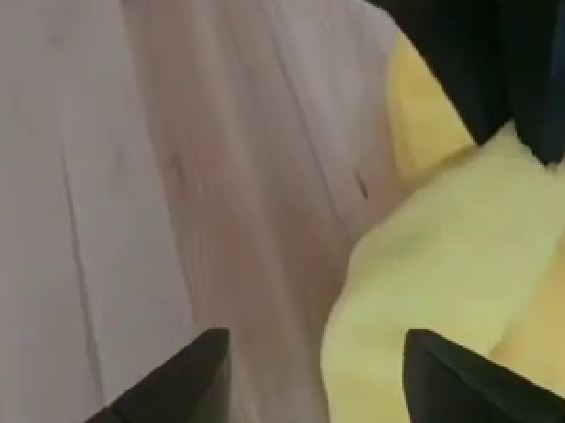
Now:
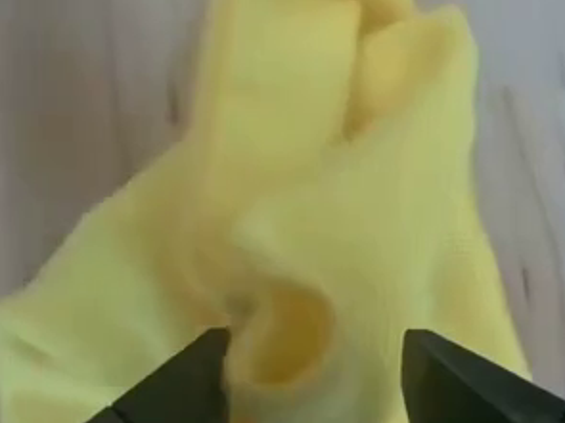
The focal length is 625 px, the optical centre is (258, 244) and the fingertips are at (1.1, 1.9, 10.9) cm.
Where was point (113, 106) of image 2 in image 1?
[331, 208]
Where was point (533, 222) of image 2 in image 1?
out of view
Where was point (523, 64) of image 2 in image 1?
out of view
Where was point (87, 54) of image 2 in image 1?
[308, 183]
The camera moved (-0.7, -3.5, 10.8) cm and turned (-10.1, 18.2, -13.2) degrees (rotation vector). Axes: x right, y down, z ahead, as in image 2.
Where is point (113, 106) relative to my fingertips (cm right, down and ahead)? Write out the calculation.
Match in image 1: (331, 208)
Lens distortion: small
With the camera's turn undone = (331, 208) rotated by (10.1, -18.2, 13.2) degrees = (151, 89)
Parallax in x = 151 - 113 = 38 px
Pixels from centre = 151 - 258 = -107 px
Depth = (focal length * move right - pixels from centre * move ahead) / parallax = (625 * (-0.7) - (-107) * 10.8) / 38 = (-437.5 - (-1155.6)) / 38 = 718.1 / 38 = 18.9 cm
Right of the camera = (x - centre x) * depth / focal length = (113 - 258) * 18.9 / 625 = -4.4 cm
Down from the camera = (y - centre y) * depth / focal length = (106 - 244) * 18.9 / 625 = -4.2 cm
From the fingertips = (right, down, depth) - fingertips = (-4.4, -4.2, 18.9) - (1.1, 1.9, 10.9) = (-5.5, -6.1, 8.0) cm
Between the fingers? no
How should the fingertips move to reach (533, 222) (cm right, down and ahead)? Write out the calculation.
Match in image 1: out of view, so can't triangulate
Estimated depth ~ 23.5 cm
Right of the camera = (x - centre x) * depth / focal length = (533 - 258) * 23.5 / 625 = 10.3 cm
Down from the camera = (y - centre y) * depth / focal length = (222 - 244) * 23.5 / 625 = -0.8 cm
From the fingertips = (right, down, depth) - fingertips = (10.3, -0.8, 23.5) - (1.1, 1.9, 10.9) = (9.2, -2.7, 12.6) cm
Between the fingers? no
